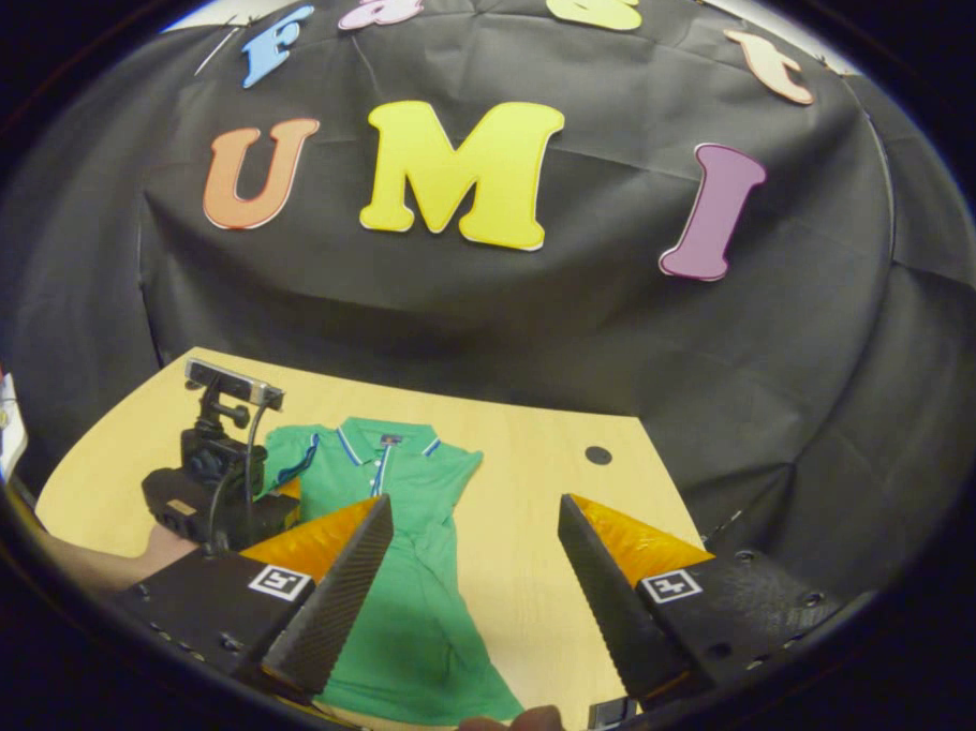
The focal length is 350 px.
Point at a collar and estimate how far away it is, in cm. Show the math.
Pixel: (364, 434)
Edges: (341, 441), (439, 441)
Size in the image = 439 - 341 = 98 px
Real size ~ 16.1 cm
Depth = focal length * real size / size in the image = 350 * 16.1 / 98 = 57.5 cm
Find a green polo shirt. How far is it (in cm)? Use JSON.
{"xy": [416, 620], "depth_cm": 28.2}
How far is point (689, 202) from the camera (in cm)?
41.4
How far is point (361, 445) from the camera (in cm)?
53.3
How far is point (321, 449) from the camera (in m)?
0.499
